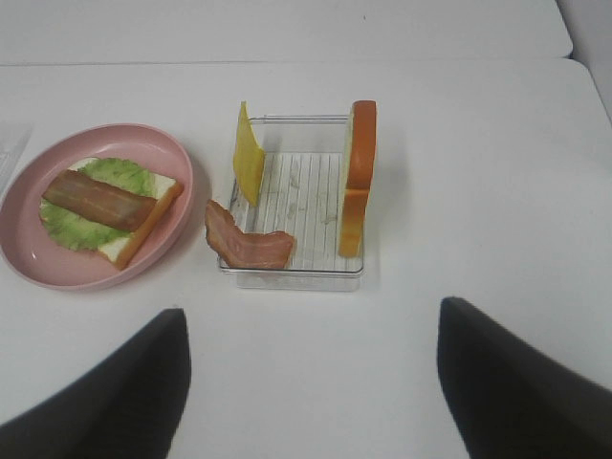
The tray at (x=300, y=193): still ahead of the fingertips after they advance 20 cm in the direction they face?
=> Yes.
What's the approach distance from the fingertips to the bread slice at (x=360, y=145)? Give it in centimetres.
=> Roughly 27.7 cm.
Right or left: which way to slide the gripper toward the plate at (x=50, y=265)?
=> Left.
